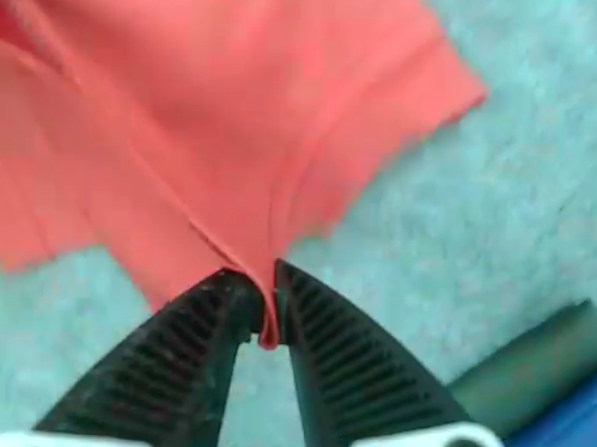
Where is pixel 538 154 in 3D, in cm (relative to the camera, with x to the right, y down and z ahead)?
(9.1, -2.6, 20.5)

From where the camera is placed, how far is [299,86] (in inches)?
7.26

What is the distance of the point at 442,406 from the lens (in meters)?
0.087

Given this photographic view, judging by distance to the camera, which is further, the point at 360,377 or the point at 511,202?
the point at 511,202

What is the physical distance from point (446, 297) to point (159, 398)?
160 millimetres

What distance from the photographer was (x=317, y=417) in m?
0.089

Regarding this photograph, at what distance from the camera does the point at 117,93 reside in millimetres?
180

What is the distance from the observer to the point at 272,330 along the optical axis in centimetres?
12.9

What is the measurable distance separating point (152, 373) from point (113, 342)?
139 mm

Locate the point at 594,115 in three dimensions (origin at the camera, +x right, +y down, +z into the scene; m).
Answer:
(0.109, -0.040, 0.201)

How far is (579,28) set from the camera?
0.619ft

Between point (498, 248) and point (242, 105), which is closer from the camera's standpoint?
point (242, 105)

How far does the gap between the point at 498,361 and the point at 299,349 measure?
15.6 cm

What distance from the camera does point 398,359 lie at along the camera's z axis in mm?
97

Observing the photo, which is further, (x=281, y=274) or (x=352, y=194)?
(x=352, y=194)

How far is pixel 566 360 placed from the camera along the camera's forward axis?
223mm

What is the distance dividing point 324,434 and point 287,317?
0.035 m
